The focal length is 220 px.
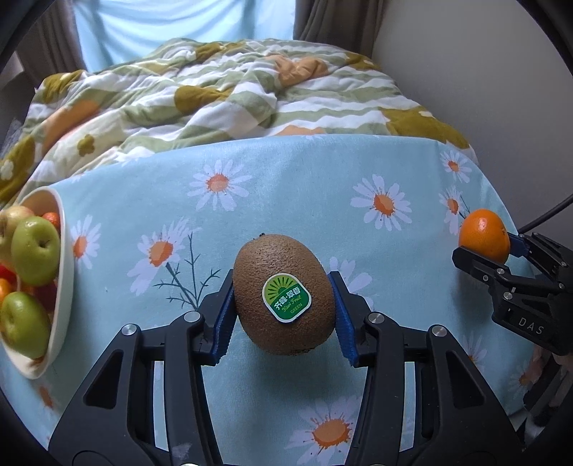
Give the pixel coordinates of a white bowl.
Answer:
[64, 272]

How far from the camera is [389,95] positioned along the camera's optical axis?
1.877 feet

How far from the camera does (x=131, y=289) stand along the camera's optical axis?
0.132m

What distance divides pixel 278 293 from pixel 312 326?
0.022 m

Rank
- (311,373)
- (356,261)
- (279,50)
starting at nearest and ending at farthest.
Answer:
(311,373) < (356,261) < (279,50)

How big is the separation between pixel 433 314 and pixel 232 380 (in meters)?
0.161

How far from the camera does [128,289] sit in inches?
5.17

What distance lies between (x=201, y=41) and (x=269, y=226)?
1.341 metres

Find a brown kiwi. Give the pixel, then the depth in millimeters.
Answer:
(285, 294), 90 millimeters

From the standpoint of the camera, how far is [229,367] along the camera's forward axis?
11.6cm

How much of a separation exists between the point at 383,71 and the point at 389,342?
4.131 ft

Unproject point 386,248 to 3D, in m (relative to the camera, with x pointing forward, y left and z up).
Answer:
(0.165, -0.082, -0.024)

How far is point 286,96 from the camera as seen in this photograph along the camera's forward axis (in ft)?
1.926

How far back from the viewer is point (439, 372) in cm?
4.4

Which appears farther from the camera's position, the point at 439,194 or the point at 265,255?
the point at 439,194

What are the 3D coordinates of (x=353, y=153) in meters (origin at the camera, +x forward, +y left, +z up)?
(0.213, -0.070, 0.067)

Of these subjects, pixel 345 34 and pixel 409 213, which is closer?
pixel 409 213

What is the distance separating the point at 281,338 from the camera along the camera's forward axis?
87 millimetres

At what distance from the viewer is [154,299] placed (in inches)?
5.18
